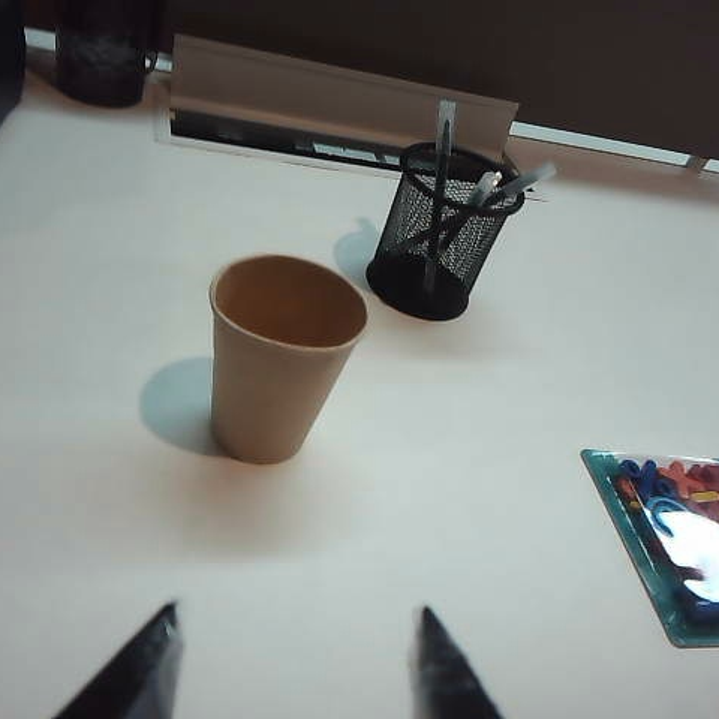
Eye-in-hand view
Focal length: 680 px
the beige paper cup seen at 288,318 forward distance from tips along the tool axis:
27 cm
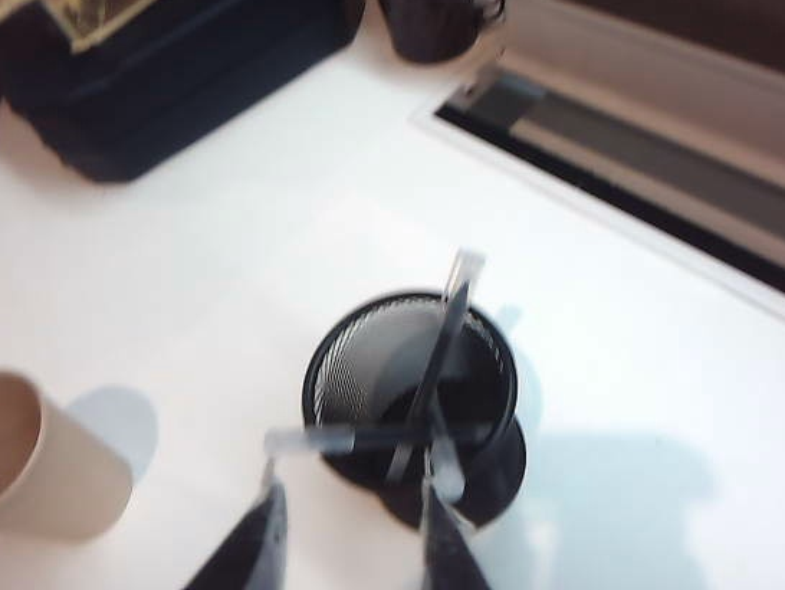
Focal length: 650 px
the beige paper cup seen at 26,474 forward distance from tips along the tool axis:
13 cm
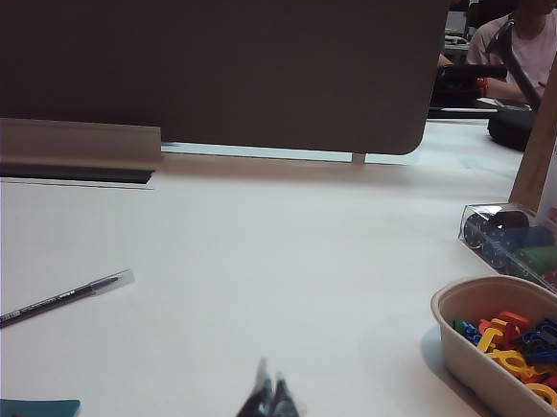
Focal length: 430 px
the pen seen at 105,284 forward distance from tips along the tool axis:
23 cm
